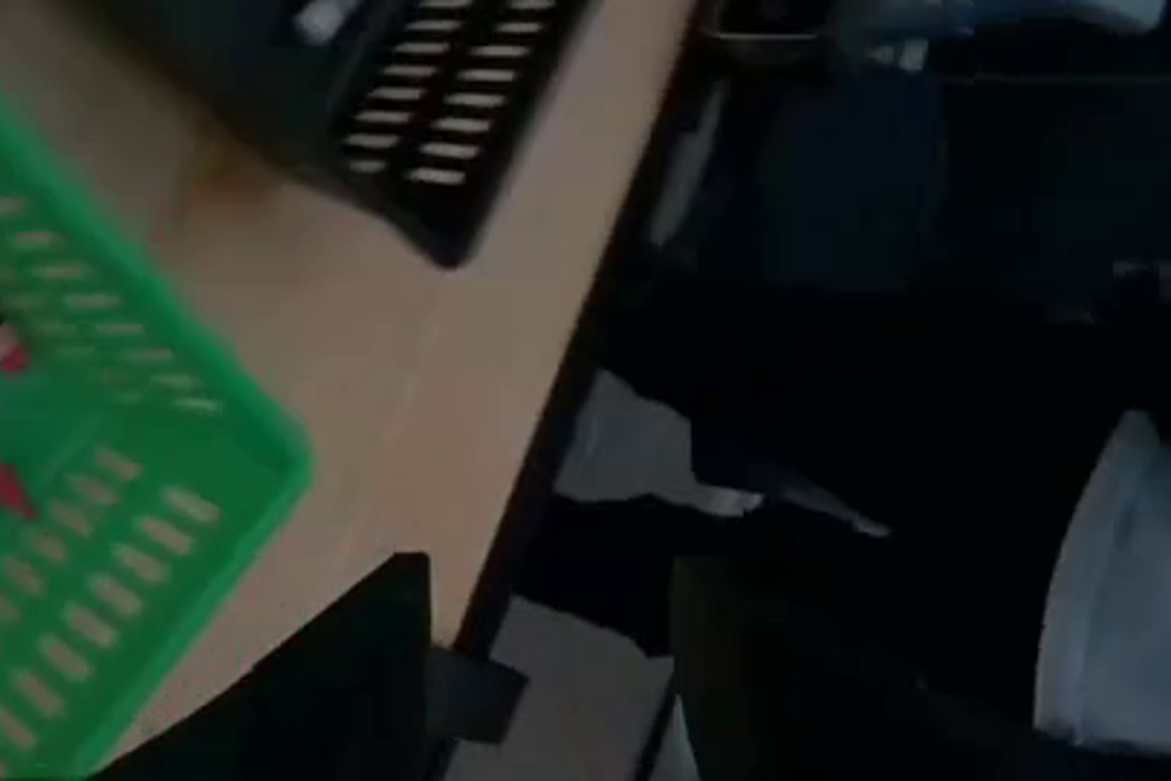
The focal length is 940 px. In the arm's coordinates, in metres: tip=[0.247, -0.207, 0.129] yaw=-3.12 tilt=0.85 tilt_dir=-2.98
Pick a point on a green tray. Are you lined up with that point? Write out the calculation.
Green tray: at (119, 533)
Where the gripper would land if lowered straight down: (50, 430)
Error right in the picture ~ 0.001 m
Error up in the picture ~ -0.017 m
Picture right, in the arm's axes = (cos(yaw), sin(yaw)) = (cos(-3.12), sin(-3.12)) = (-1.000, -0.022)
Picture up, in the arm's axes = (-sin(yaw), cos(yaw)) = (0.022, -1.000)
Move = error right * picture right + error up * picture up = 0.001 * (-1.000, -0.022) + (-0.017) * (0.022, -1.000) = (-0.001, 0.017) m
Target = tip + move = (0.247, -0.207) + (-0.001, 0.017) = (0.246, -0.190) m
Length of the move = sqrt((-0.001)**2 + 0.017**2) = 0.017 m
Lined up (within 0.02 m)? 0.017 < 0.02, so yes
